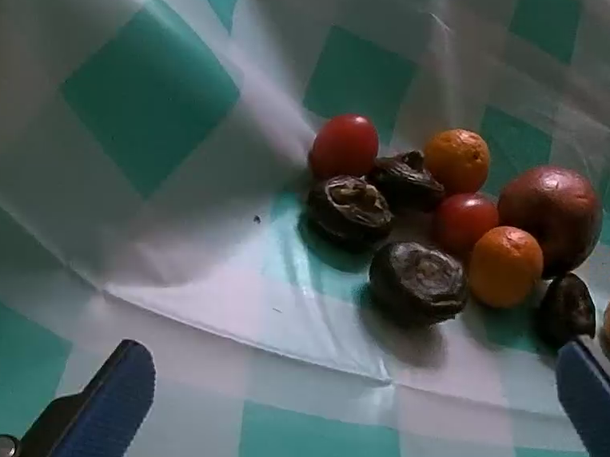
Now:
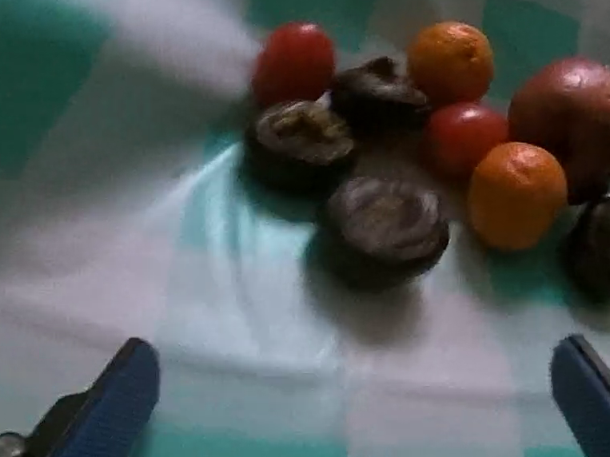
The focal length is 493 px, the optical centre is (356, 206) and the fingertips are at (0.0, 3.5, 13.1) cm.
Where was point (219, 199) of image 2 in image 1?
[291, 244]
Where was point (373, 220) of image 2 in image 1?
[420, 274]
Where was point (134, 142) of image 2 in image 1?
[225, 189]
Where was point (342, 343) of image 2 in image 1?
[388, 362]
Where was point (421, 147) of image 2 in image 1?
[433, 225]
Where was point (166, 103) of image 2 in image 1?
[252, 162]
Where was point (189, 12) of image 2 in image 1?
[269, 91]
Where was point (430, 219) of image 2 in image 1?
[458, 277]
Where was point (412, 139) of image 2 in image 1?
[425, 218]
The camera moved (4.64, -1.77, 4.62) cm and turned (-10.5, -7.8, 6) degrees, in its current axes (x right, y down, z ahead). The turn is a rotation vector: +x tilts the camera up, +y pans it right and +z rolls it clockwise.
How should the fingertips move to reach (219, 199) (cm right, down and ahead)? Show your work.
Same point in image 1: (291, 244)
Lens distortion: small
With the camera's turn undone = (291, 244) rotated by (10.5, 7.8, -6) degrees = (358, 157)
Parallax in x = 358 - 219 = 139 px
Pixels from centre = 358 - 356 = 2 px
Depth = (focal length · move right - pixels from centre · move ahead) / parallax = (493 · 4.64 - 2 · 4.62) / 139 = (2287.52 - 9.24) / 139 = 2278.28 / 139 = 16.4 cm
Right of the camera = (x - centre x) · depth / focal length = (219 - 356) · 16.4 / 493 = -4.6 cm
Down from the camera = (y - centre y) · depth / focal length = (199 - 206) · 16.4 / 493 = -0.2 cm
Offset = (right, down, depth) - fingertips = (-4.6, -0.2, 16.4) - (0.0, 3.5, 13.1) = (-4.6, -3.7, 3.3) cm
Between the fingers? no
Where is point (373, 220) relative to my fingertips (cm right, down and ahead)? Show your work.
Same point in image 1: (420, 274)
Lens distortion: small
With the camera's turn undone = (420, 274) rotated by (10.5, 7.8, -6) degrees = (491, 173)
Parallax in x = 491 - 373 = 118 px
Pixels from centre = 491 - 356 = 135 px
Depth = (focal length · move right - pixels from centre · move ahead) / parallax = (493 · 4.64 - 135 · 4.62) / 118 = (2287.52 - 623.7) / 118 = 1663.82 / 118 = 14.1 cm
Right of the camera = (x - centre x) · depth / focal length = (373 - 356) · 14.1 / 493 = 0.5 cm
Down from the camera = (y - centre y) · depth / focal length = (220 - 206) · 14.1 / 493 = 0.4 cm
Offset = (right, down, depth) - fingertips = (0.5, 0.4, 14.1) - (0.0, 3.5, 13.1) = (0.5, -3.1, 1.0) cm
Between the fingers? no
